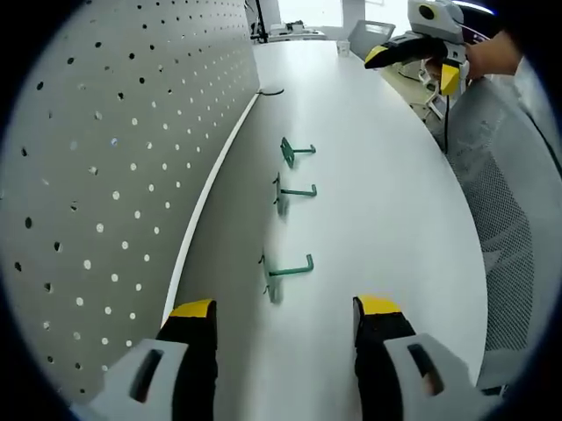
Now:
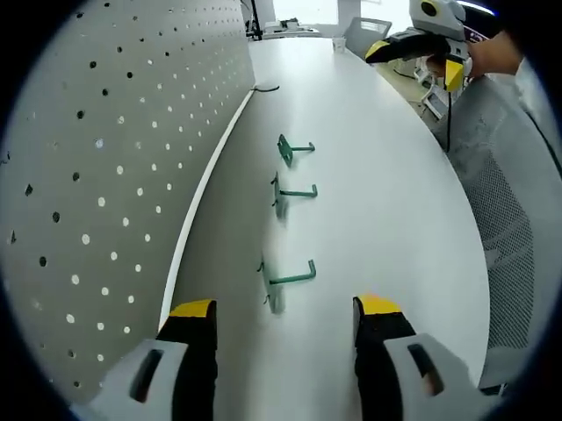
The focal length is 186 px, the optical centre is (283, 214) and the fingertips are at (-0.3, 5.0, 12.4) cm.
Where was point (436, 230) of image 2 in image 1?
[434, 229]
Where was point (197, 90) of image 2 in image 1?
[204, 95]
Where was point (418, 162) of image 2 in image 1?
[417, 164]
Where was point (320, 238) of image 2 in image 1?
[319, 235]
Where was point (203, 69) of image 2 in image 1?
[209, 74]
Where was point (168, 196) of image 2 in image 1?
[176, 193]
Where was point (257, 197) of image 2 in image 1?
[260, 196]
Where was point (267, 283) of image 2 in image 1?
[267, 275]
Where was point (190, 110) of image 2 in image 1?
[198, 113]
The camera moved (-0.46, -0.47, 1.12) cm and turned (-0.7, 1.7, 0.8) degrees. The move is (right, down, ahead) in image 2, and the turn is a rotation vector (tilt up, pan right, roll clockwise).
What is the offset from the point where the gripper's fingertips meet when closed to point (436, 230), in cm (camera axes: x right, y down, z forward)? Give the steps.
In image 1: (434, 229)
Lens distortion: too large to triangulate
Depth by eye ≈ 14.9 cm
Right of the camera ≈ 16.5 cm
Down from the camera ≈ 1.7 cm
From the fingertips = (right, down, depth) − fingertips = (16.5, 1.7, 14.9) − (-0.3, 5.0, 12.4) = (16.8, -3.3, 2.5) cm
Between the fingers? no
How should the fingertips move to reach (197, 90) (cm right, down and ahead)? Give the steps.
In image 1: (204, 95)
Lens distortion: too large to triangulate
Depth by eye ≈ 15.7 cm
Right of the camera ≈ -9.7 cm
Down from the camera ≈ -13.8 cm
From the fingertips = (right, down, depth) − fingertips = (-9.7, -13.8, 15.7) − (-0.3, 5.0, 12.4) = (-9.4, -18.8, 3.3) cm
Between the fingers? no
